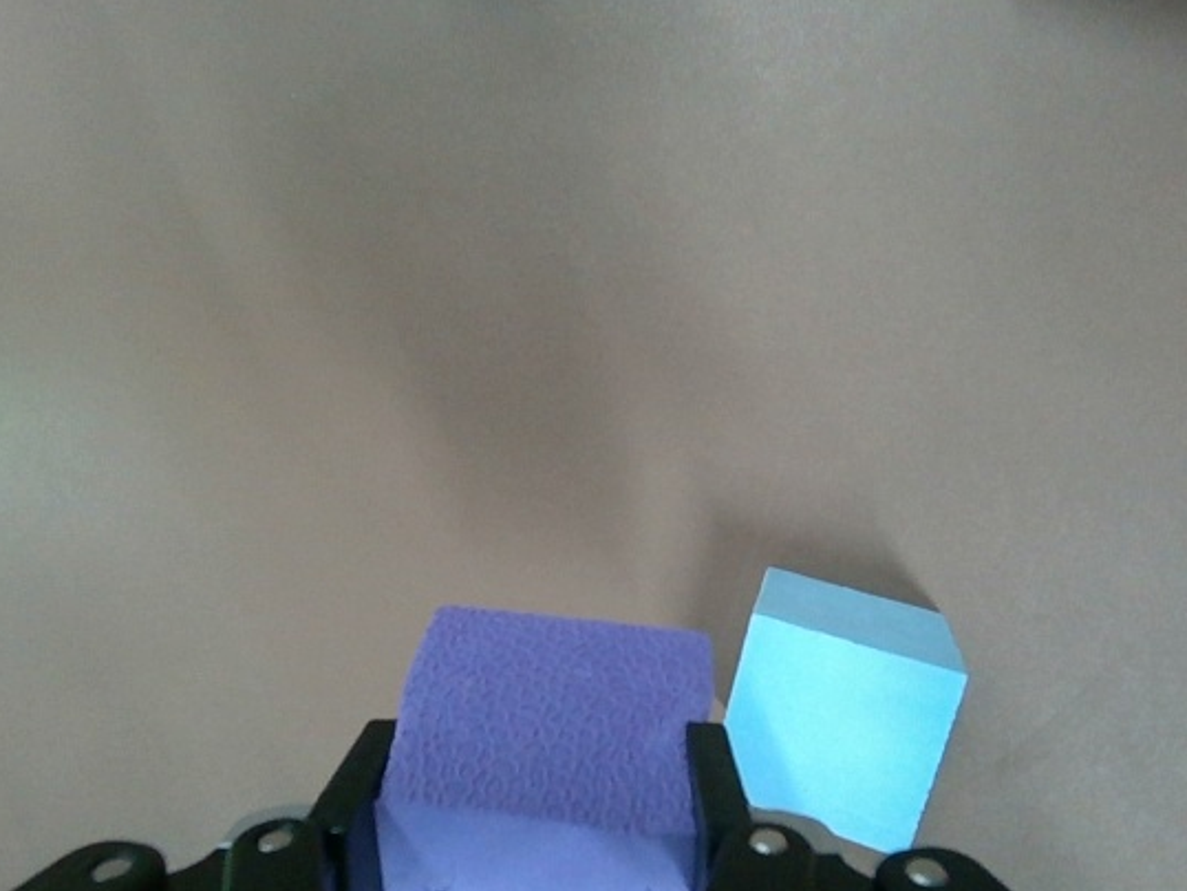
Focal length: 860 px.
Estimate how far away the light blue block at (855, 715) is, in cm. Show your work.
Actual size ≈ 6.1 cm
Opposite edges: (735, 678), (948, 745)
Size in pixels = √((948 - 735)² + (745 - 678)²) = 223 px
Distance from the camera = focal length · actual size / size in pixels = 860 · 6.1 / 223 = 23.5 cm
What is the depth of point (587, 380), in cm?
31.2
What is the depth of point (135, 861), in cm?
10.9
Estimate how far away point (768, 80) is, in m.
0.282
